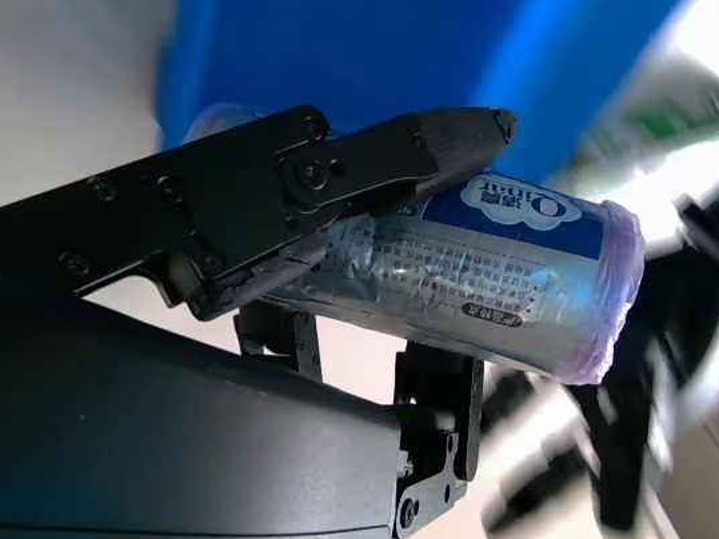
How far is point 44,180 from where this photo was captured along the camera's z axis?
9.57 inches

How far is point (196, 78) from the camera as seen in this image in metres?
0.235

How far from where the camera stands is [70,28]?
0.210 meters

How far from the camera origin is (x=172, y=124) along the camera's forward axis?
24.4cm

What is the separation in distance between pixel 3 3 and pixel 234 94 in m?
0.091

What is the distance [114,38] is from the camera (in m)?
0.217

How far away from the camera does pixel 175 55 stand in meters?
0.228

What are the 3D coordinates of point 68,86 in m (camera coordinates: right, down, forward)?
(-0.123, -0.078, 0.223)

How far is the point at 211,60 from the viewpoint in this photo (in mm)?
233

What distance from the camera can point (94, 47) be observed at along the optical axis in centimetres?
21.7

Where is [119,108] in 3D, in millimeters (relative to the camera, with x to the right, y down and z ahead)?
(-107, -72, 235)

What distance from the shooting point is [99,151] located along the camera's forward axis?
0.800ft

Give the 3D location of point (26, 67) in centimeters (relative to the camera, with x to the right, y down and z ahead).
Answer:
(-13.6, -8.2, 21.4)
